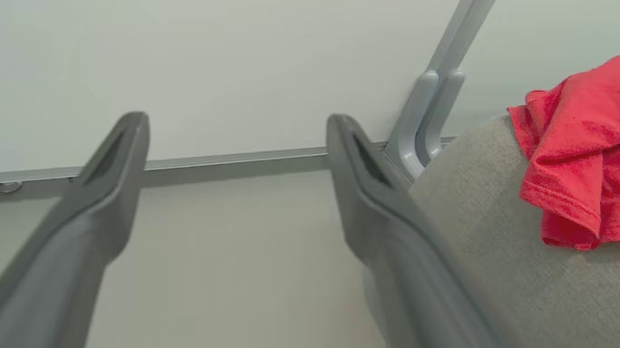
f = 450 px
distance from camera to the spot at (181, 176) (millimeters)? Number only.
752
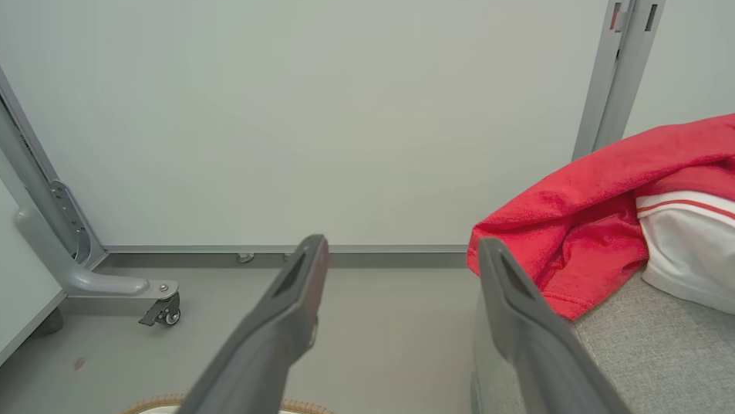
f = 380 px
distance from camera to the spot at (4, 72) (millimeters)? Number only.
642
